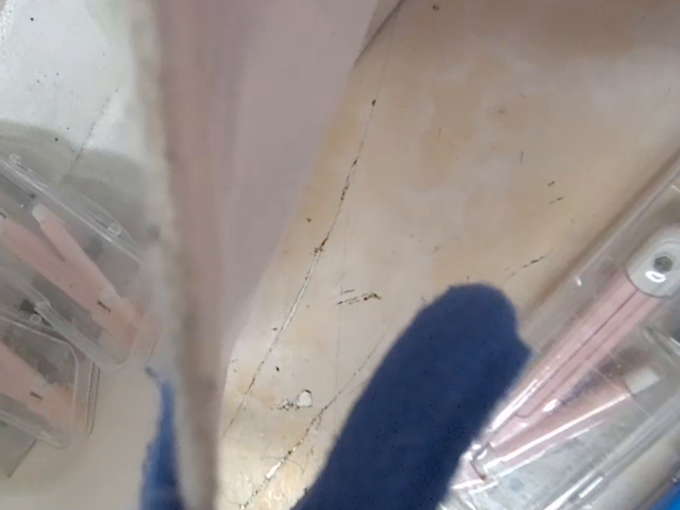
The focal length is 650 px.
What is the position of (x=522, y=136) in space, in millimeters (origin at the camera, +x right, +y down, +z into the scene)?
(55, -36, 235)

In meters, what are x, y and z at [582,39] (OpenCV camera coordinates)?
(0.070, -0.062, 0.230)

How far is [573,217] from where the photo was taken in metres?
0.23

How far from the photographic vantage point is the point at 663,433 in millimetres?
228

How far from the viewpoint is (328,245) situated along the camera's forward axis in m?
0.25

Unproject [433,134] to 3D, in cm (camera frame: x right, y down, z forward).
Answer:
(2.9, -3.9, 24.2)

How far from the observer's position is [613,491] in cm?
23.2

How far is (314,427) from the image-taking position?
25.9 cm

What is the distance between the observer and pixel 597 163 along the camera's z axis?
231 millimetres

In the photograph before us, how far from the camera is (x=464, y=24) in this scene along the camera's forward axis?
238 millimetres

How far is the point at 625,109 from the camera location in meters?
0.23

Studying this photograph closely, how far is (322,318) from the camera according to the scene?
0.26 m
